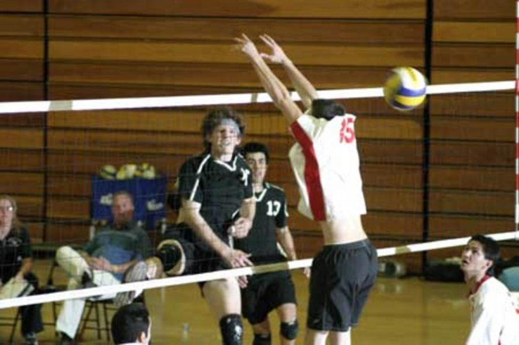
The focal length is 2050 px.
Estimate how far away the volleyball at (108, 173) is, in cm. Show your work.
Opposite edges: (98, 172), (116, 171)
Real size ≈ 18.9 cm
Size in the image = √((116 − 98)² + (172 − 171)²) = 18 px
Depth = focal length × real size ÷ size in the image = 2050 × 18.9 ÷ 18 = 2152.5 cm
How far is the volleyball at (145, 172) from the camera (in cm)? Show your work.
Opposite edges: (134, 173), (156, 173)
Real size ≈ 22.2 cm
Size in the image = 156 − 134 = 22 px
Depth = focal length × real size ÷ size in the image = 2050 × 22.2 ÷ 22 = 2068.6 cm
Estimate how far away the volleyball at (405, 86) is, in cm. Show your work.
Opposite edges: (405, 66), (405, 111)
Real size ≈ 27.8 cm
Size in the image = 111 − 66 = 45 px
Depth = focal length × real size ÷ size in the image = 2050 × 27.8 ÷ 45 = 1266.4 cm
